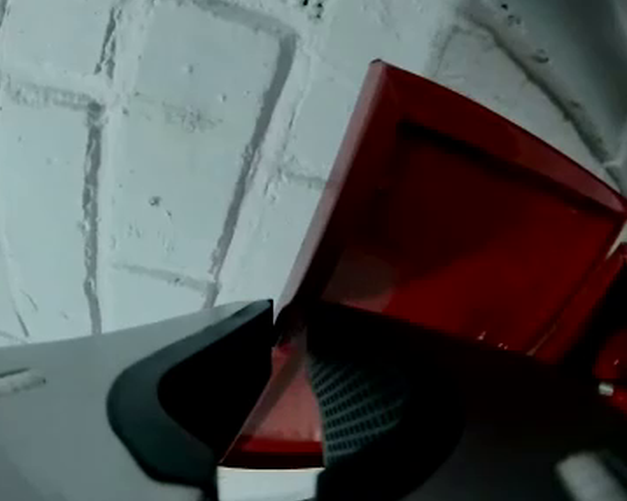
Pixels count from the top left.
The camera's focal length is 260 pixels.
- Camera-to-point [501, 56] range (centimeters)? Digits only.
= 9.1
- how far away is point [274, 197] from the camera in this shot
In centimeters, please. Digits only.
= 11.3
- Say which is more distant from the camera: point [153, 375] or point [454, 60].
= point [454, 60]
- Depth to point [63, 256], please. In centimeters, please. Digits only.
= 11.8
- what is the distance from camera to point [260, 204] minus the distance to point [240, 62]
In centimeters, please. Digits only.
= 3.2
